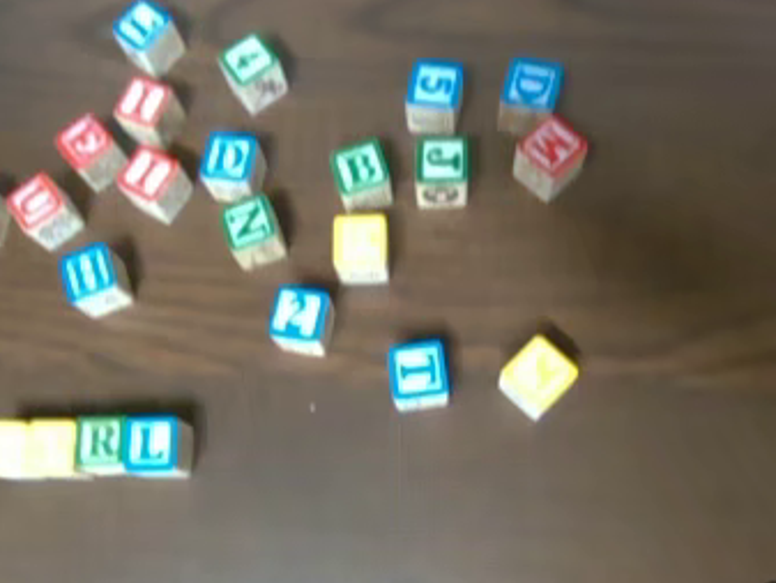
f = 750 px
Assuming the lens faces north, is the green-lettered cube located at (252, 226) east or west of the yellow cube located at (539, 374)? west
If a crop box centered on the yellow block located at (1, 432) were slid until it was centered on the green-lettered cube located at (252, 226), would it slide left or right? right
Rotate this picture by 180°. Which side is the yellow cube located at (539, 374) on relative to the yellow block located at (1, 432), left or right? left
